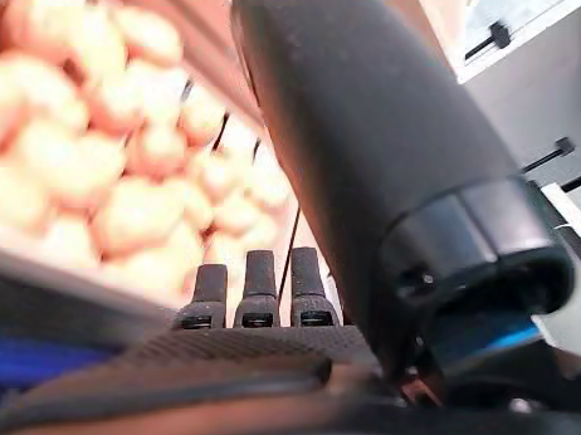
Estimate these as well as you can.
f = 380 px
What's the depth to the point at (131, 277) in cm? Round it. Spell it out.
thirty-six centimetres
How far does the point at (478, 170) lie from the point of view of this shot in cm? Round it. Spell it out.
five centimetres
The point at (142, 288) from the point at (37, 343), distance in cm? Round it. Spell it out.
twelve centimetres
